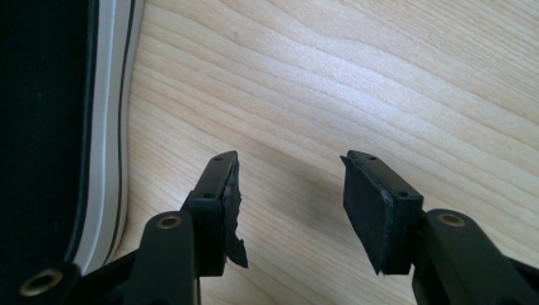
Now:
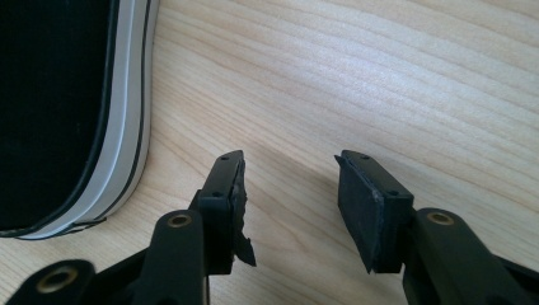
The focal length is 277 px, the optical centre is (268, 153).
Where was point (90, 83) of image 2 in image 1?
[67, 174]
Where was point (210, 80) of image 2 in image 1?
[189, 144]
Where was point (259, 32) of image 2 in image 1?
[239, 97]
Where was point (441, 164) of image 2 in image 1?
hidden
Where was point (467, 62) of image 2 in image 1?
[429, 137]
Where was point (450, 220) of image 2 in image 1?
on the gripper
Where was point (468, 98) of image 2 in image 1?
[429, 170]
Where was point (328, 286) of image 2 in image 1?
out of view
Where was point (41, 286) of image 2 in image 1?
on the gripper
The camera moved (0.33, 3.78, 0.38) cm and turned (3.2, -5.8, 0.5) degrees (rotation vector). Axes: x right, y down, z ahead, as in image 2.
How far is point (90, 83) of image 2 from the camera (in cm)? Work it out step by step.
In image 1: (67, 174)
Lens distortion: small
Without the rotation = (67, 174) rotated by (-3.2, 5.8, -0.5) degrees = (106, 189)
Parallax in y = 189 − 83 = 106 px
Pixels from centre = 189 − 153 = 36 px
Depth = (focal length × move down − pixels from centre × move ahead) ÷ parallax = (277 × 3.78 − 36 × 0.38) ÷ 106 = (1047.06 − 13.68) ÷ 106 = 1033.38 ÷ 106 = 9.7 cm
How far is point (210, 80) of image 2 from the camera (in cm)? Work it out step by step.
In image 1: (189, 144)
Lens distortion: small
Without the rotation = (189, 144) rotated by (-3.2, 5.8, -0.5) degrees = (219, 160)
Parallax in y = 160 − 80 = 80 px
Pixels from centre = 160 − 153 = 7 px
Depth = (focal length × move down − pixels from centre × move ahead) ÷ parallax = (277 × 3.78 − 7 × 0.38) ÷ 80 = (1047.06 − 2.66) ÷ 80 = 1044.4 ÷ 80 = 13.1 cm
